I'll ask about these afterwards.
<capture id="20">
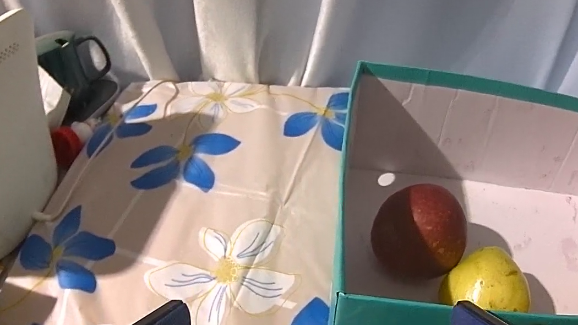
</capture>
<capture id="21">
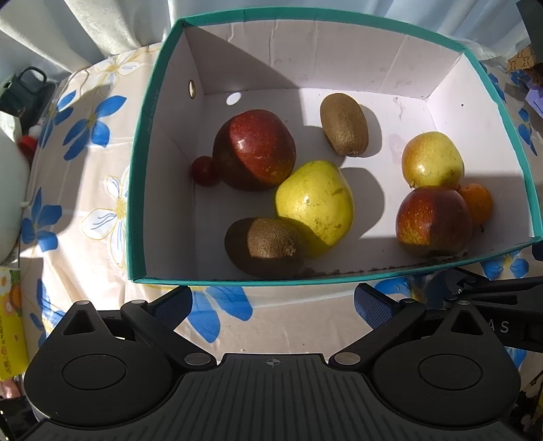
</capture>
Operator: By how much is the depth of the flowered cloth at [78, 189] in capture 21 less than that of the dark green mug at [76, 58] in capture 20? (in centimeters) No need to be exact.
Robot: 18
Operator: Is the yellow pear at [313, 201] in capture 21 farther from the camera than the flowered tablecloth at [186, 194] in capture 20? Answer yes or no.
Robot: No.
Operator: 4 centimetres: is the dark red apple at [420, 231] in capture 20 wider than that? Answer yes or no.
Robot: Yes.
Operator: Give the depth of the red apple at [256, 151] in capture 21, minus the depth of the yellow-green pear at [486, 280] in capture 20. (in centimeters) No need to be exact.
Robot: -6
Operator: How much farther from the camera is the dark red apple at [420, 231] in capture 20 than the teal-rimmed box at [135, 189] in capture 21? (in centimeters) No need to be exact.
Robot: 13
